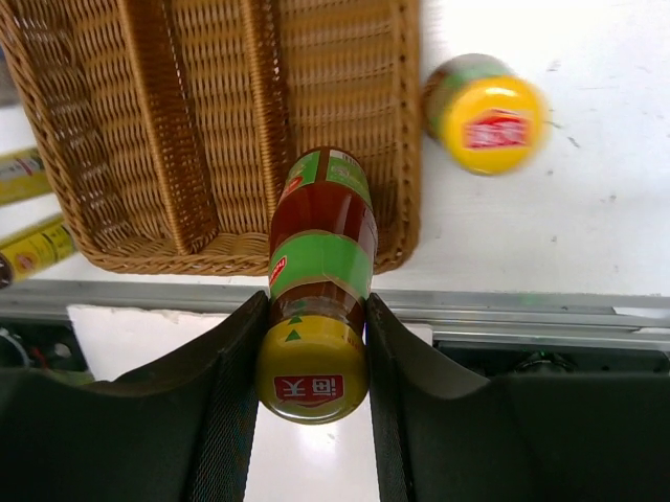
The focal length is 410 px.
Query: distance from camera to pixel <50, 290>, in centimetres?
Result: Close to 47 centimetres.
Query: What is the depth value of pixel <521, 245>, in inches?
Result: Roughly 13 inches.
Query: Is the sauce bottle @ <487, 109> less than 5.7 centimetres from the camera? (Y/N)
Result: N.
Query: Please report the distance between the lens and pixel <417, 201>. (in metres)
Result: 0.29 metres from the camera.
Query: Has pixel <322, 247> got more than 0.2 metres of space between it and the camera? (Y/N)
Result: N.
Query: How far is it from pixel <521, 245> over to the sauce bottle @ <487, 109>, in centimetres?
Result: Best guess: 23 centimetres.
